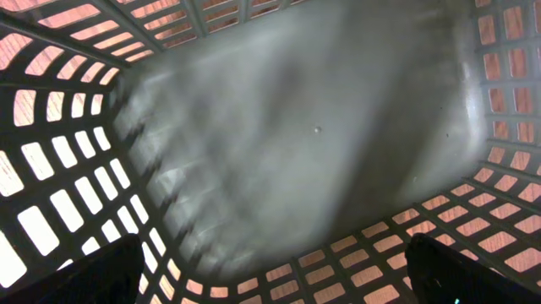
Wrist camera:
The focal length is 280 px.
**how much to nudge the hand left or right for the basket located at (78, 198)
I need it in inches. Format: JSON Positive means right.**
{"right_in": -5.0}

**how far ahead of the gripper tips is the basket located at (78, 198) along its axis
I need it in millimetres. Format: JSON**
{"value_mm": 75}

